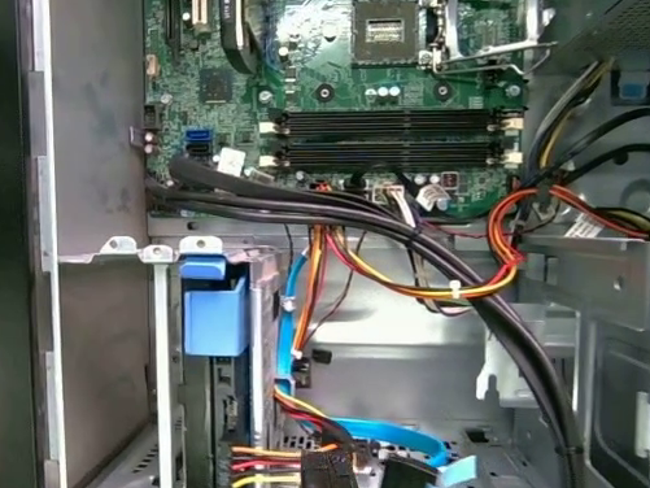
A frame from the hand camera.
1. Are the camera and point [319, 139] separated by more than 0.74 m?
No
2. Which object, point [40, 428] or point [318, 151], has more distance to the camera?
Point [318, 151]
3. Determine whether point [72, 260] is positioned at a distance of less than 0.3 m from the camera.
Yes
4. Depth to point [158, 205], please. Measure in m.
Approximately 0.333 m
